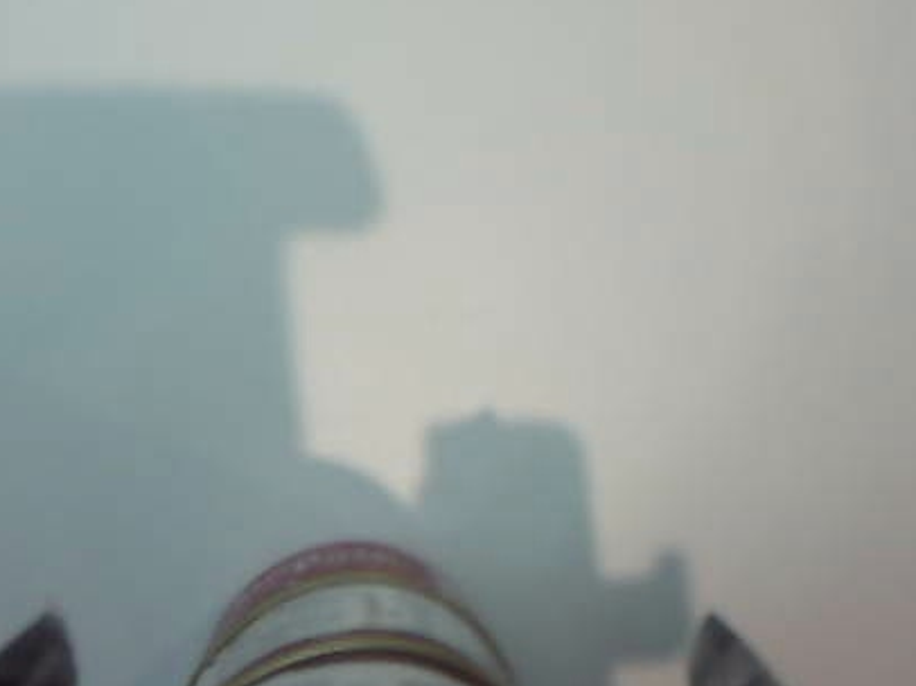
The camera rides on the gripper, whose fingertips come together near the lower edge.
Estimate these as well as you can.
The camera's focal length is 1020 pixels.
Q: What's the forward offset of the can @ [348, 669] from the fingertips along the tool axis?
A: 0.016 metres
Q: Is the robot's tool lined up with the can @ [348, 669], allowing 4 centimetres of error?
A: yep
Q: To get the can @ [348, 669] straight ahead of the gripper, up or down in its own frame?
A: down
